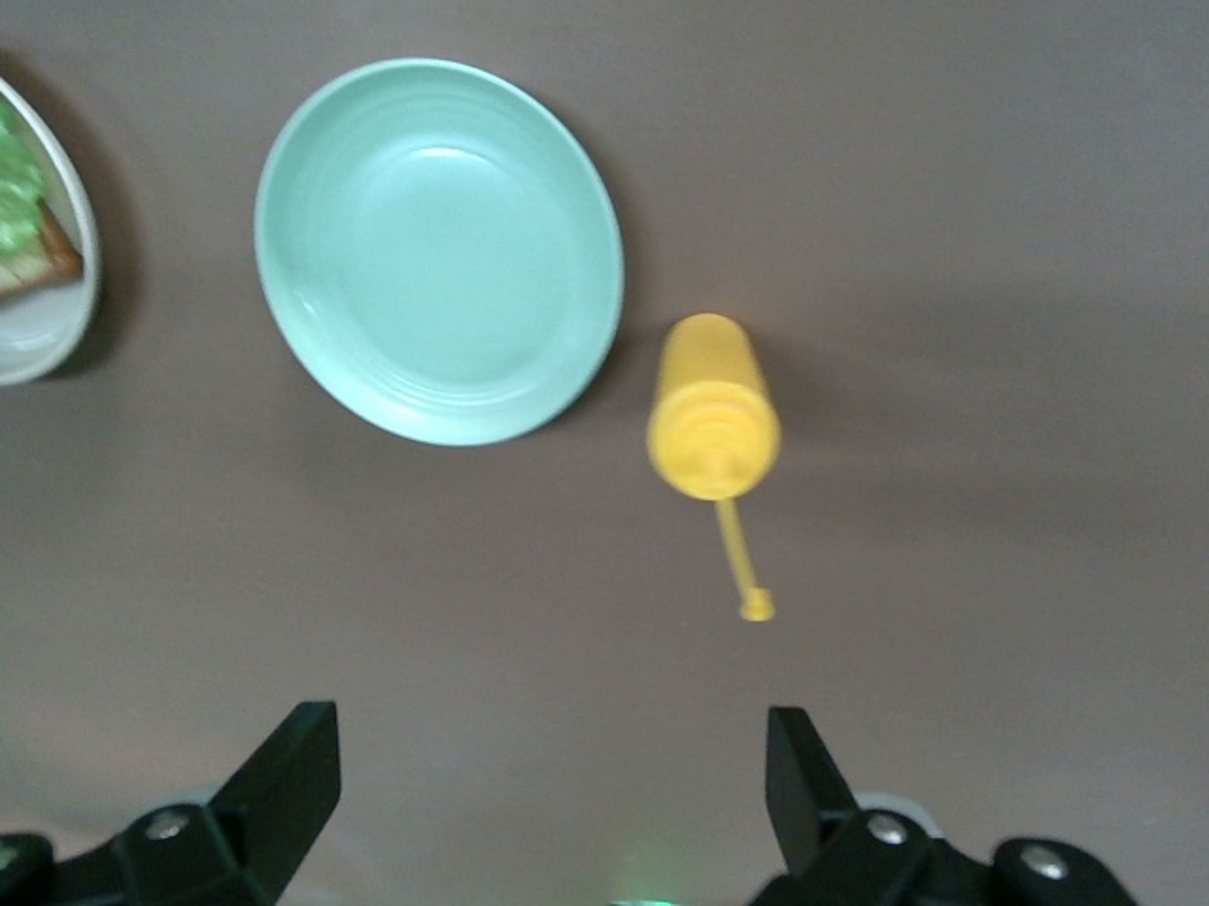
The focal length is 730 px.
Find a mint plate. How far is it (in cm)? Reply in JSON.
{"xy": [437, 250], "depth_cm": 40.1}
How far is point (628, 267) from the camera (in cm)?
39.5
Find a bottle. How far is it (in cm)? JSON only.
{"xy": [713, 404], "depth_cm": 26.8}
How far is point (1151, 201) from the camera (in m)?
0.347
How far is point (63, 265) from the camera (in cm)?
42.1
